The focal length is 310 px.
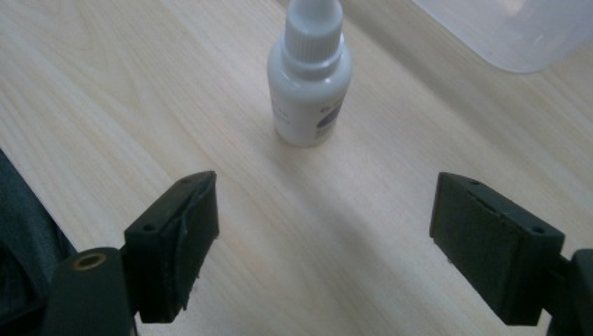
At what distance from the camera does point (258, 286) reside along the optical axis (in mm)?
134

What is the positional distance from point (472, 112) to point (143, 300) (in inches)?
6.52

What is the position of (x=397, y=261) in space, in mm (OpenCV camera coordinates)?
(46, 43, 138)

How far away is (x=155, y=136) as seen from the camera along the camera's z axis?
0.15m

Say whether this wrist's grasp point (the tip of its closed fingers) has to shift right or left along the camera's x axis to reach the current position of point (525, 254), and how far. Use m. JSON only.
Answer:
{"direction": "right", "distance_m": 0.039}

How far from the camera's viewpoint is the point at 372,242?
5.51 inches

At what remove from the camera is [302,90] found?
102mm

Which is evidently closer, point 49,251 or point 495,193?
point 495,193

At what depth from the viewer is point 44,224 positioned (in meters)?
0.22

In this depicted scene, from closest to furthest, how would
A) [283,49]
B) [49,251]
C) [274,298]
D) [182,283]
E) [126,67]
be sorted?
[182,283]
[283,49]
[274,298]
[126,67]
[49,251]

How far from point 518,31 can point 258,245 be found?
0.18 metres

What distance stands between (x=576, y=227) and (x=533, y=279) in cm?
11.5

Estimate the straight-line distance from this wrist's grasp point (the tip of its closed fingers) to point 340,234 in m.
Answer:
0.04

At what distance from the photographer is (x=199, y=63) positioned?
161mm

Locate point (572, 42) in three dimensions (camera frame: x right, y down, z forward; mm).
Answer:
(155, -70, 169)

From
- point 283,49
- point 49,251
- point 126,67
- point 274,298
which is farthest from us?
point 49,251

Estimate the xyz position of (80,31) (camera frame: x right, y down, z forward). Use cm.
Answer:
(-11.8, -7.4, 16.5)

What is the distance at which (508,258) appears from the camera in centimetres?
6.7

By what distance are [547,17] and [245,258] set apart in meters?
0.21

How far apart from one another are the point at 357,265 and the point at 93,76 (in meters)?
0.16

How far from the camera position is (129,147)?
0.487 feet

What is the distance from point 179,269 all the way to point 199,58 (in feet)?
0.42

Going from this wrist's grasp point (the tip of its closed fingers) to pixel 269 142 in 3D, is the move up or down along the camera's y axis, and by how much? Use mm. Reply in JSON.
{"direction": "up", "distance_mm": 19}

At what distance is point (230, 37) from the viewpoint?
166mm

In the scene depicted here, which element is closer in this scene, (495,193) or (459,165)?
(495,193)

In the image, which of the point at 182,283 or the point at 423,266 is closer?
the point at 182,283

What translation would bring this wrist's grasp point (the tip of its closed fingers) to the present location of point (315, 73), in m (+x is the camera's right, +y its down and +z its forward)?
(-0.003, -0.036, -0.016)
